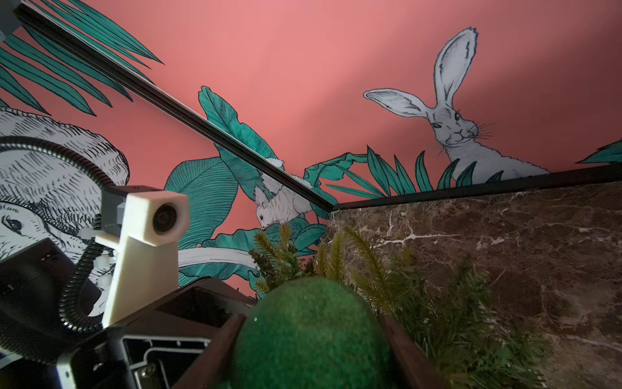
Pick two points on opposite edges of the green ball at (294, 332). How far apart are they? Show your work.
Physical size: about 5.0 cm
Endpoints: (239, 332), (383, 332)
Apparent size = 383 - 239 = 144 px
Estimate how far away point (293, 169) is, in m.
0.733
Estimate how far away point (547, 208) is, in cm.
34.0
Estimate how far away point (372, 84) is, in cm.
36.3
